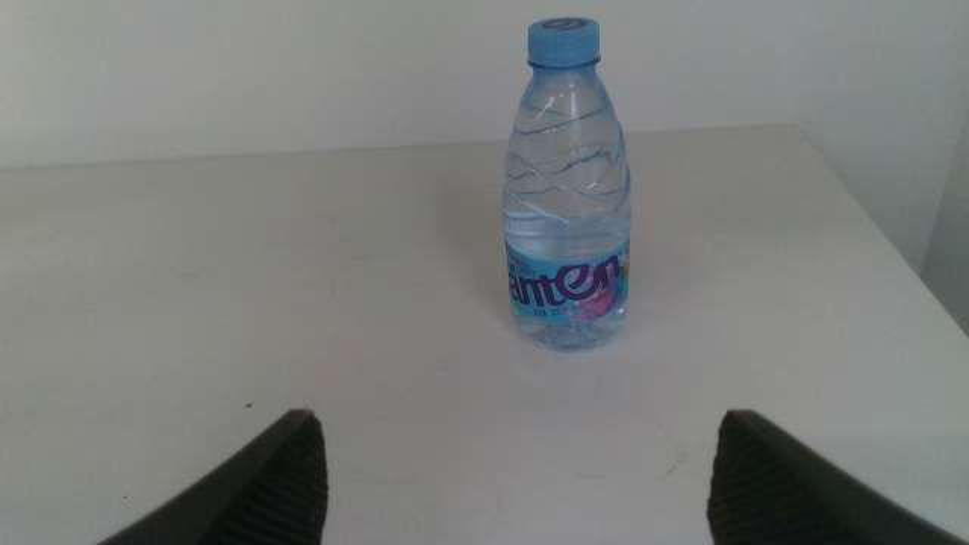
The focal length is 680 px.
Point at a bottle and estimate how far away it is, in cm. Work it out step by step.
Position in the image: (567, 171)
Opposite edges: (504, 184), (630, 184)
Span in the image = 630 − 504 = 126 px
True span ≈ 6.0 cm
Depth = focal length × true span / span in the image = 680 × 6.0 / 126 = 32.4 cm
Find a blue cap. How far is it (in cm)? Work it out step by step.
Position in the image: (563, 38)
Opposite edges: (529, 42), (598, 42)
Span in the image = 598 − 529 = 69 px
True span ≈ 2.9 cm
Depth = focal length × true span / span in the image = 680 × 2.9 / 69 = 28.6 cm
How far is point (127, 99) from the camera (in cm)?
63.4
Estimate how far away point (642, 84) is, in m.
0.59
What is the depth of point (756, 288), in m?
0.41
